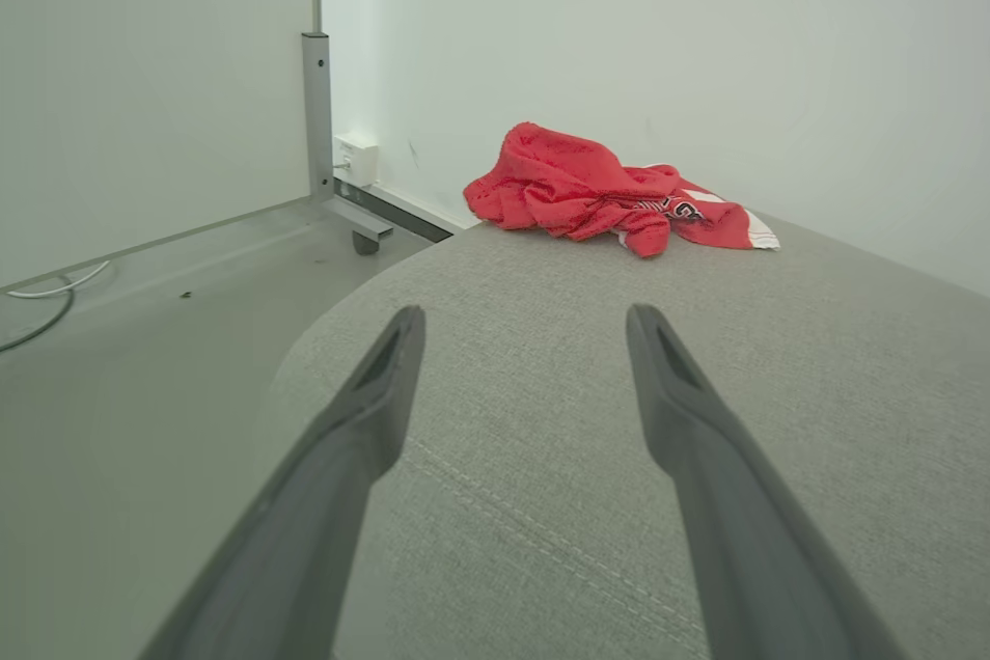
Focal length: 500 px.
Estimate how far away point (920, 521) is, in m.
0.23
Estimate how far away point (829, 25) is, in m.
0.60
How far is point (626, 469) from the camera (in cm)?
25.0
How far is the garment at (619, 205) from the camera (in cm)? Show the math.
Physical size ≈ 24.2 cm
Edges: (493, 168), (758, 247)
Apparent size = sqrt((758 - 493)^2 + (247 - 168)^2) = 277 px
Distance from the camera = focal length * physical size / apparent size = 500 * 24.2 / 277 = 43.7 cm
